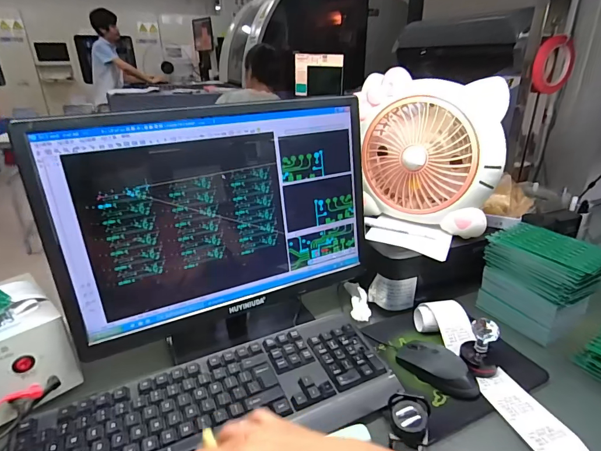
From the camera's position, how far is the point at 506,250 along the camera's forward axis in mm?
583

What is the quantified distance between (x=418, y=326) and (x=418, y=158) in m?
0.271

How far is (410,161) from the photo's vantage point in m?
0.617

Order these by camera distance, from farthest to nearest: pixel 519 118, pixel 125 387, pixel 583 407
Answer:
pixel 519 118 → pixel 583 407 → pixel 125 387

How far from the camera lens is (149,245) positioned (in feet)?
1.597

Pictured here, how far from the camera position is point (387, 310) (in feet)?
2.099

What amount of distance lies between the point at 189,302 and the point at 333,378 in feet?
0.721

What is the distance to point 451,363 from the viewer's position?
19.68 inches

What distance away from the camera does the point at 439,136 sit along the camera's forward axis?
24.04 inches

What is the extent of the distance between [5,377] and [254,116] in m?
0.432

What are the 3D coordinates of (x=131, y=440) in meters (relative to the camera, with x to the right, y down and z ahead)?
(-0.181, 0.231, 0.408)

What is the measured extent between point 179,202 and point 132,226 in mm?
63

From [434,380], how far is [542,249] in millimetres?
255

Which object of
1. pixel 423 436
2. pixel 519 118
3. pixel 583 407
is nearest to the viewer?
pixel 423 436

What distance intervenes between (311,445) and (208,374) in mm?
212

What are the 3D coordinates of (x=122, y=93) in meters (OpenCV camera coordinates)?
(-1.178, -0.876, 2.550)

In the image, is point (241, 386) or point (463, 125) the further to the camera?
point (463, 125)

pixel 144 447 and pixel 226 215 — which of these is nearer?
pixel 144 447

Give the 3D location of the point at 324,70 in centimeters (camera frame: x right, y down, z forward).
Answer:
(16.4, -100.9, 246.6)

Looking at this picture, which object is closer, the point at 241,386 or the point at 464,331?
the point at 241,386

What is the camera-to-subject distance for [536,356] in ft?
1.885

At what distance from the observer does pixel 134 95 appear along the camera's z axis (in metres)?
2.542

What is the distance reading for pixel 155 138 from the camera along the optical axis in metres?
0.463
